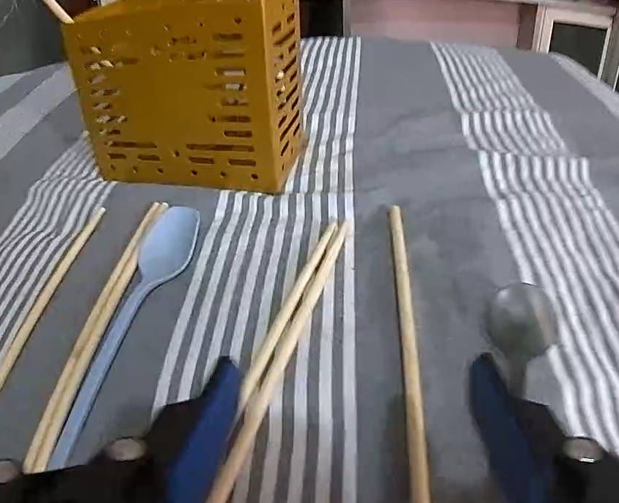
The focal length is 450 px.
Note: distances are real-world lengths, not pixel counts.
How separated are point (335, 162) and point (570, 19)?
1242 mm

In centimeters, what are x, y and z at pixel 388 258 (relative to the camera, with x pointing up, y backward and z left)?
(-0.4, -24.2, -4.2)

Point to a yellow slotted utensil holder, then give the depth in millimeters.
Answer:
[197,83], 257 millimeters

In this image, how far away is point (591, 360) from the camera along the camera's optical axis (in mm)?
177

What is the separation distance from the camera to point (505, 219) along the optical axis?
25.5cm

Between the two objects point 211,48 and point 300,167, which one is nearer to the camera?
point 211,48

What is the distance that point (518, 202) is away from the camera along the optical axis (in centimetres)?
26.7

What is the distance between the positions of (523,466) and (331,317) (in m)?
0.146

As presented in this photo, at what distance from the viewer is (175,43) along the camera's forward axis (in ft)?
0.796

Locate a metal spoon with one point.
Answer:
(524, 322)

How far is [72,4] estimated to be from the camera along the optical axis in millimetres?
1323

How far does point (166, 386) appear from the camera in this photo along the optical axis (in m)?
0.190

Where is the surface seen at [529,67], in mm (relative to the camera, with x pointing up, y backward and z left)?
(225, -469, -263)

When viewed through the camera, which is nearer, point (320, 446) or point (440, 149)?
point (320, 446)

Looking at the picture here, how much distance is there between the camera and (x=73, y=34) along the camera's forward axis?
0.815 ft

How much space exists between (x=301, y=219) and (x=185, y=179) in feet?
0.311

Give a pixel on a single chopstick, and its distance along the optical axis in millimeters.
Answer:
(410, 384), 178 millimeters

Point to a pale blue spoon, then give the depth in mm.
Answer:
(146,289), 232 mm

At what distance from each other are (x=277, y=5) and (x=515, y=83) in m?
0.303

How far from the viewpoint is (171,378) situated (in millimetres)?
193

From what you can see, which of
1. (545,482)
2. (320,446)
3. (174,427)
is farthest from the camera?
(320,446)
